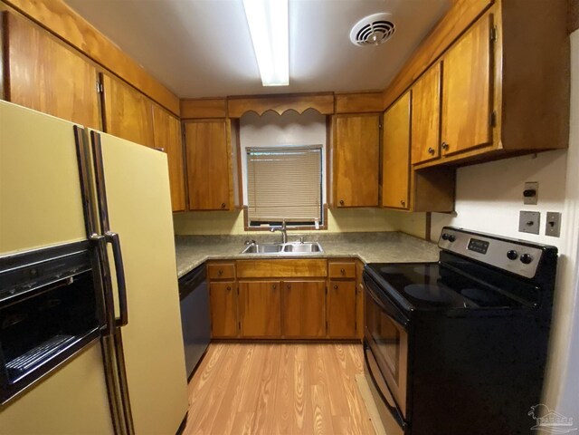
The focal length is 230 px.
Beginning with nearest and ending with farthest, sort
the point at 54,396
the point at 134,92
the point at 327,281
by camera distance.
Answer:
the point at 54,396, the point at 134,92, the point at 327,281

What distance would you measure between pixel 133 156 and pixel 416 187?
70.0 inches

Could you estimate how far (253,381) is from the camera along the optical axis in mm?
1744

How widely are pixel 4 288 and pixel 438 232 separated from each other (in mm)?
2325

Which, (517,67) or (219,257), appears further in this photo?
(219,257)

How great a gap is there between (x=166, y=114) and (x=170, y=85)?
0.25 m

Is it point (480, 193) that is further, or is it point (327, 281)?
point (327, 281)

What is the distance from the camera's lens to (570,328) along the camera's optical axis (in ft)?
3.02

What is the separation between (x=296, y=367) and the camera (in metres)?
1.87

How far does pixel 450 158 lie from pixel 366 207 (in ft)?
3.46

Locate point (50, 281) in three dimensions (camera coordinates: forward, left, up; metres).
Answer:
(0.67, 0.70, -0.19)

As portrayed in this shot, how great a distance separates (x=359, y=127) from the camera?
2.23m

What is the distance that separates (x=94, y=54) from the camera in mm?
1292

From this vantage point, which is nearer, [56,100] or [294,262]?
[56,100]

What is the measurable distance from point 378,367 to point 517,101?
4.75ft

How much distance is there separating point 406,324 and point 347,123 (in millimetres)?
1863

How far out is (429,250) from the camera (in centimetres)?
196

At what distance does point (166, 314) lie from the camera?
123 cm

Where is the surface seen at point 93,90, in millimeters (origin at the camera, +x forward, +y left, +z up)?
(1293, 1105, 717)

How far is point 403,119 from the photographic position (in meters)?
1.80

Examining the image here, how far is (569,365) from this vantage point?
0.93 m

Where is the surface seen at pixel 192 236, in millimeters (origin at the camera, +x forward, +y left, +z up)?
(2668, 1132, -226)

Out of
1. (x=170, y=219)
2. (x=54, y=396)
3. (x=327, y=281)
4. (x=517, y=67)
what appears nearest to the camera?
(x=54, y=396)
